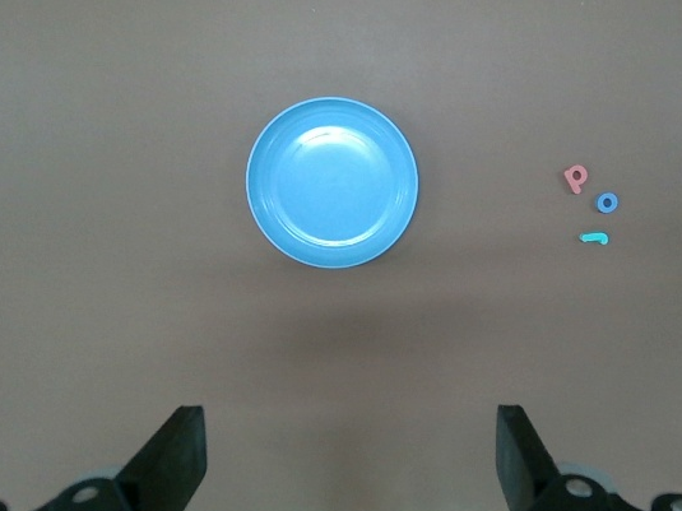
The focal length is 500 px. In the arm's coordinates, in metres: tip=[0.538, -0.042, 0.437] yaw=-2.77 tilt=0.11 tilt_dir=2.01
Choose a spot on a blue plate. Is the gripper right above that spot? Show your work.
Blue plate: pixel (334, 181)
Where the gripper would land: (372, 208)
Error right in the image ≈ -0.044 m
Error up in the image ≈ 0.033 m
Image right, in the arm's axes = (cos(yaw), sin(yaw)) = (cos(-2.77), sin(-2.77)) = (-0.932, -0.363)
Image up, in the arm's axes = (-sin(yaw), cos(yaw)) = (0.363, -0.932)
Move = error right * image right + error up * image up = -0.044 * (-0.932, -0.363) + 0.033 * (0.363, -0.932) = (0.053, -0.015) m
Goal = tip + move = (0.538, -0.042) + (0.053, -0.015) = (0.591, -0.057) m
Distance to move = sqrt(0.053^2 + (-0.015)^2) = 0.055 m
Lined up (within 0.02 m)? 0.055 >= 0.02, so no
